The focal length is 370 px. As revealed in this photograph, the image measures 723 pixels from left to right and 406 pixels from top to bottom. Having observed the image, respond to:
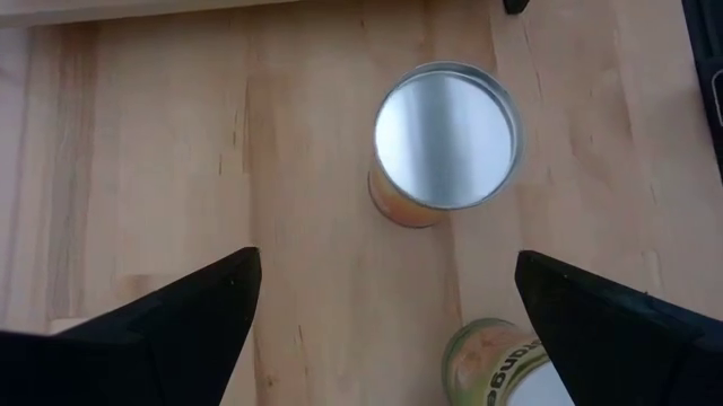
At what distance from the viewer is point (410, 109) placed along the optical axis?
164mm

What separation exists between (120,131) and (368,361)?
0.779 ft

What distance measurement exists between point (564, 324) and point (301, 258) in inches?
7.27

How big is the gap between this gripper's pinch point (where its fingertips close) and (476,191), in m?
0.067

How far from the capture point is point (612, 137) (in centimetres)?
26.2

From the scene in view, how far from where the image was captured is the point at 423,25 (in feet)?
0.899

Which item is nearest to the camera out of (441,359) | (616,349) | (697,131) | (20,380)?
(20,380)

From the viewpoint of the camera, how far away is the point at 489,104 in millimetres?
165

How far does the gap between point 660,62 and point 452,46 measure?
0.156m

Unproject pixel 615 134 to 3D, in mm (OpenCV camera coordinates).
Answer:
(182, -52, 262)

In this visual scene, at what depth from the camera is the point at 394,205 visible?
206 mm

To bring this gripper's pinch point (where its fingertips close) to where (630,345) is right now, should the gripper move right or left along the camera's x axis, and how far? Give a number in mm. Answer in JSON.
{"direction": "right", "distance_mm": 41}

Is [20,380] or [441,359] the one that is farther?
[441,359]

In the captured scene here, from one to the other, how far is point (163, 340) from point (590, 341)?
0.280ft

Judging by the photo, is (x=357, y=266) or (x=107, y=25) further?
(x=107, y=25)

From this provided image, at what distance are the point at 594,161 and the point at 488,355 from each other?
16.6 centimetres

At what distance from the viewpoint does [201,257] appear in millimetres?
247

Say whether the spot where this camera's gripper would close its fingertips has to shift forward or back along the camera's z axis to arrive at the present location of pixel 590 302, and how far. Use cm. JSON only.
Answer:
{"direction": "back", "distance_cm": 3.1}

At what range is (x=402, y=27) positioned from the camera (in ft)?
0.897

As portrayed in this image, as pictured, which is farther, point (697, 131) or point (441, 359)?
point (697, 131)

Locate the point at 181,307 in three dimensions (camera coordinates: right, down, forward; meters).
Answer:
(-0.034, 0.019, 0.068)

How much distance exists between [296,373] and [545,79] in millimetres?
272

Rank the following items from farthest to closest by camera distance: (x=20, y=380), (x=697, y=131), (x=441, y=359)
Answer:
(x=697, y=131) → (x=441, y=359) → (x=20, y=380)

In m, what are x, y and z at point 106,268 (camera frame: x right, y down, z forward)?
(-0.174, 0.042, 0.245)

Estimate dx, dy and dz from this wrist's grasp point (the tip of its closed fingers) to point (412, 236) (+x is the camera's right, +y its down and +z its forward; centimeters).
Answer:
(2.3, 0.1, 14.0)

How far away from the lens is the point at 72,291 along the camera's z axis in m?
0.243

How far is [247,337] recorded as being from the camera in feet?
0.786
